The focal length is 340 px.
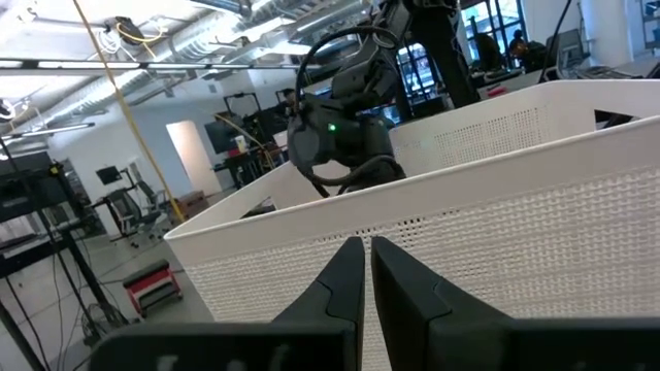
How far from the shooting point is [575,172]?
0.164 metres

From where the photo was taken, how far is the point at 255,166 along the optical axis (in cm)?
456.2

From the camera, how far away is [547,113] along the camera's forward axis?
0.400 metres

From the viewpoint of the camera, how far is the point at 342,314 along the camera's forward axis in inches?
2.37

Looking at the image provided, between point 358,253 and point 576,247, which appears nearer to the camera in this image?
point 358,253

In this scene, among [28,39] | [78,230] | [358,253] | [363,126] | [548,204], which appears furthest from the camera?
[28,39]

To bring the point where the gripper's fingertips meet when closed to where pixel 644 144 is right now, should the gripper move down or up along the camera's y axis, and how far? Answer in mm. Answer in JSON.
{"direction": "up", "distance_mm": 39}

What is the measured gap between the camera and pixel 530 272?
188 millimetres

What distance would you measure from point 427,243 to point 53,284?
4737 millimetres

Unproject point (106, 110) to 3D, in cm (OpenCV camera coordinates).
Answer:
(-353.1, -122.0, 517.1)

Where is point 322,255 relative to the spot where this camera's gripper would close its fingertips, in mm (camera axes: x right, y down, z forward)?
(-17, 24, 109)

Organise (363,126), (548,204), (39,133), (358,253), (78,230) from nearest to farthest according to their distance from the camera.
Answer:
(358,253) < (548,204) < (363,126) < (78,230) < (39,133)

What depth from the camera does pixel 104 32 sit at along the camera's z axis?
3766 mm

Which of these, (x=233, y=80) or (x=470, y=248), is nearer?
(x=470, y=248)

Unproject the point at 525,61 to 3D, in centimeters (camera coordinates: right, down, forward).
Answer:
(214.6, -142.1, 368.7)

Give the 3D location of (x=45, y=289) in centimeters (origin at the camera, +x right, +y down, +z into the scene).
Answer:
(-312.1, 109.2, 359.7)

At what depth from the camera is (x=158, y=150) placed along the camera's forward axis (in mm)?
5232

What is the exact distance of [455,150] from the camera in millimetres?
448

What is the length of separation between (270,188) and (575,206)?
0.334m

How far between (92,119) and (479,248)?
20.619ft

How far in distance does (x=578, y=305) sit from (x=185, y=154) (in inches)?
223.81

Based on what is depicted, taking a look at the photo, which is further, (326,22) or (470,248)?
(326,22)

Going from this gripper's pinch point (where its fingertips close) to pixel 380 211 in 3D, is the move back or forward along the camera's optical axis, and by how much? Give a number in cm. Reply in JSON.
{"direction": "forward", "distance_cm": 8.7}

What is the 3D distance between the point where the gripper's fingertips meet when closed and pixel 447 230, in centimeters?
9.8

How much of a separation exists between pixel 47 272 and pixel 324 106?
15.161ft

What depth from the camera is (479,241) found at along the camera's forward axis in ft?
0.619

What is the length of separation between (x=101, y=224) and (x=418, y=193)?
6111mm
